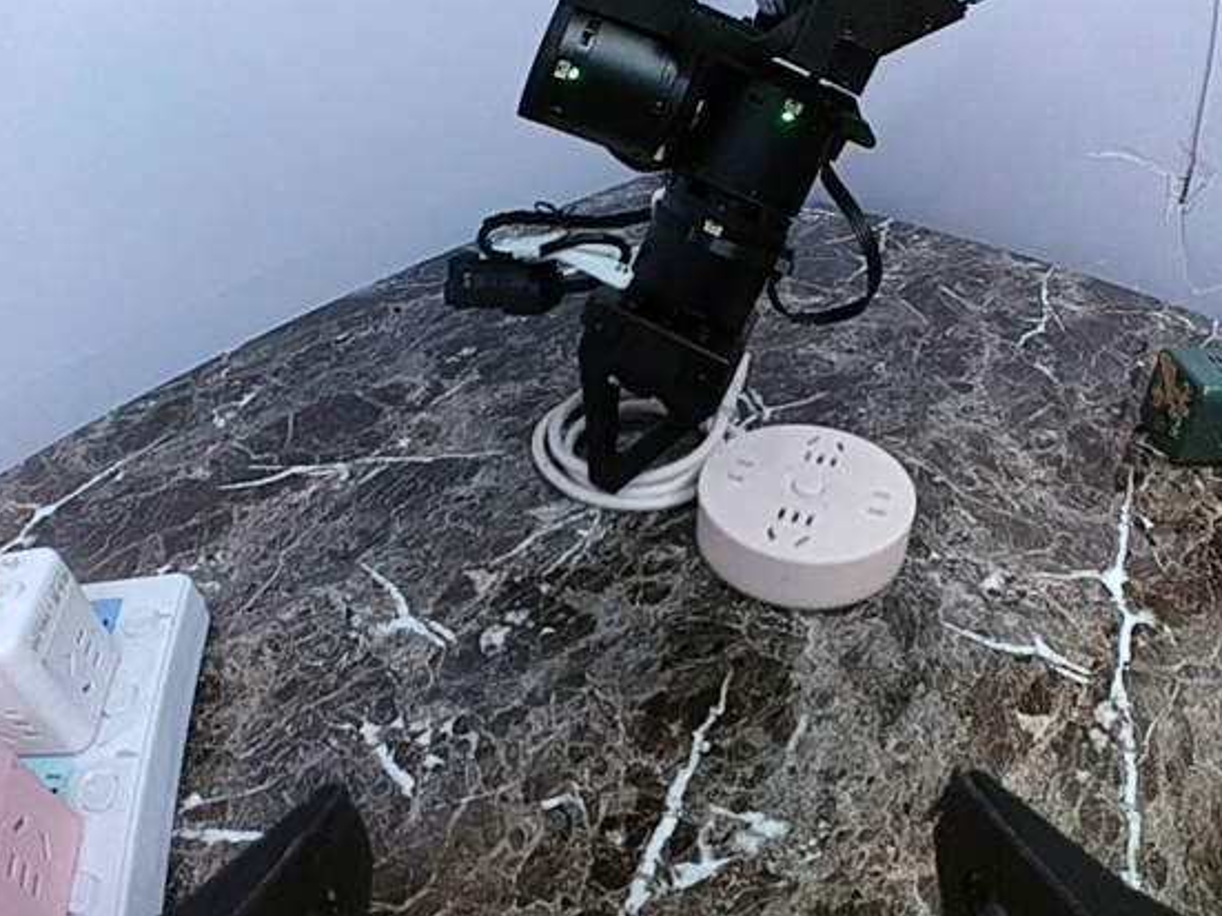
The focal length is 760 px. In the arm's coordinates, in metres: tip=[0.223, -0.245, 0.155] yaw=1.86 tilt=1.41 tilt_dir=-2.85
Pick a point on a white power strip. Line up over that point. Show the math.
White power strip: pixel (149, 715)
Going straight down, the gripper lands: below the picture
Gap right in the picture: about -0.189 m
Gap up in the picture: about 0.086 m
Picture right, in the arm's axes = (cos(yaw), sin(yaw)) = (cos(1.86), sin(1.86)) = (-0.285, 0.958)
Picture up, in the arm's axes = (-sin(yaw), cos(yaw)) = (-0.958, -0.285)
Move = gap right * picture right + gap up * picture up = -0.189 * (-0.285, 0.958) + 0.086 * (-0.958, -0.285) = (-0.029, -0.206) m
New position = tip + move = (0.223, -0.245) + (-0.029, -0.206) = (0.194, -0.451) m
Distance to move = sqrt((-0.029)^2 + (-0.206)^2) = 0.208 m
Lined up before moving (within 0.02 m)? 0.208 >= 0.02, so no
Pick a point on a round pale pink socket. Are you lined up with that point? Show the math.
Round pale pink socket: pixel (806, 515)
Going straight down, the gripper lands: below the picture
Gap right in the picture: about 0.064 m
Gap up in the picture: about 0.195 m
Picture right, in the arm's axes = (cos(yaw), sin(yaw)) = (cos(1.86), sin(1.86)) = (-0.285, 0.958)
Picture up, in the arm's axes = (-sin(yaw), cos(yaw)) = (-0.958, -0.285)
Move = gap right * picture right + gap up * picture up = 0.064 * (-0.285, 0.958) + 0.195 * (-0.958, -0.285) = (-0.205, 0.006) m
New position = tip + move = (0.223, -0.245) + (-0.205, 0.006) = (0.018, -0.239) m
Distance to move = sqrt((-0.205)^2 + 0.006^2) = 0.205 m
Lined up (within 0.02 m)? 0.205 >= 0.02, so no
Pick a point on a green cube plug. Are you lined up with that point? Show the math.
Green cube plug: pixel (1203, 400)
Going straight down, the gripper lands: below the picture
Gap right in the picture: about 0.318 m
Gap up in the picture: about 0.259 m
Picture right, in the arm's axes = (cos(yaw), sin(yaw)) = (cos(1.86), sin(1.86)) = (-0.285, 0.958)
Picture up, in the arm's axes = (-sin(yaw), cos(yaw)) = (-0.958, -0.285)
Move = gap right * picture right + gap up * picture up = 0.318 * (-0.285, 0.958) + 0.259 * (-0.958, -0.285) = (-0.339, 0.231) m
New position = tip + move = (0.223, -0.245) + (-0.339, 0.231) = (-0.116, -0.014) m
Distance to move = sqrt((-0.339)^2 + 0.231^2) = 0.410 m
Lined up (within 0.02 m)? 0.410 >= 0.02, so no
